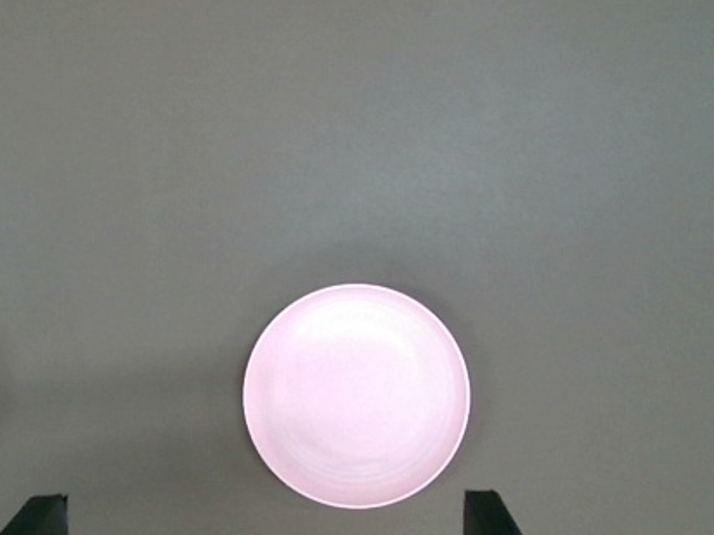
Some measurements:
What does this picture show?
A round, pale pink plate sits on a plain grey surface, with two dark gripper fingertips showing at the bottom edge.
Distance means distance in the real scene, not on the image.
For the log: distance between the spot at <565, 106> and the spot at <163, 175>?
~36.7 centimetres
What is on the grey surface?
A pale pink plate is on the grey surface.
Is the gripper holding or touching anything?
No, the gripper is open and doesn't appear to be holding anything.
The spot at <401, 158> — depth?
~60.7 centimetres
Give me the range from the camera to the spot at <565, 106>.
~61.0 centimetres
Can you estimate how far the pink plate located at <356, 393> is from the spot at <401, 158>?
~21.5 centimetres
